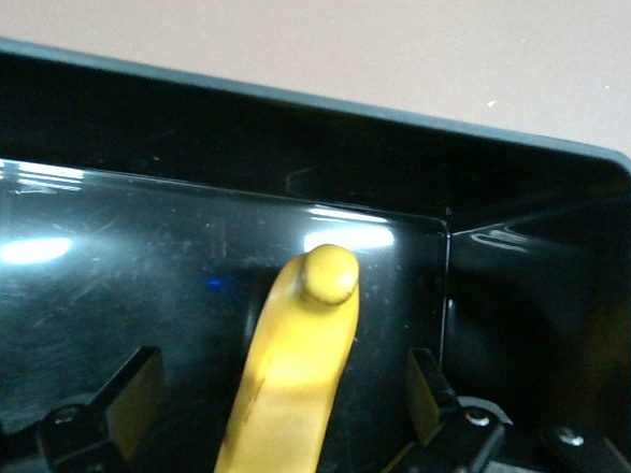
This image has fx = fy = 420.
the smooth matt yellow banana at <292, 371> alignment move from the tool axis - right: 0.1 inches, up: 0.3 inches
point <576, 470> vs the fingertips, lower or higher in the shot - lower
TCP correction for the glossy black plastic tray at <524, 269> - right: 3.8 inches, up: 1.6 inches
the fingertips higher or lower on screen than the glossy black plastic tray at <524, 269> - lower
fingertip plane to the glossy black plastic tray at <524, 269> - 0.4 inches
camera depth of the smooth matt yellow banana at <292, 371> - 5.9 inches
